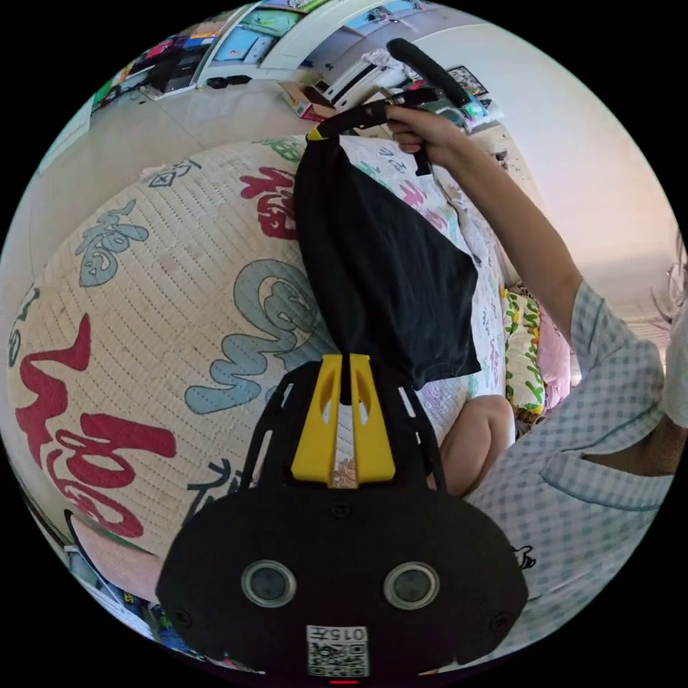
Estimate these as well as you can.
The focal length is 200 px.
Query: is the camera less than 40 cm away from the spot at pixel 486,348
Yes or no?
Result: no
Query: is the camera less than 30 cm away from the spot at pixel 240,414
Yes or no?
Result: yes
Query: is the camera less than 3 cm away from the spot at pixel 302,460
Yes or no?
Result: no
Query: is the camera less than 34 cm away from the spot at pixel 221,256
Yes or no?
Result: yes
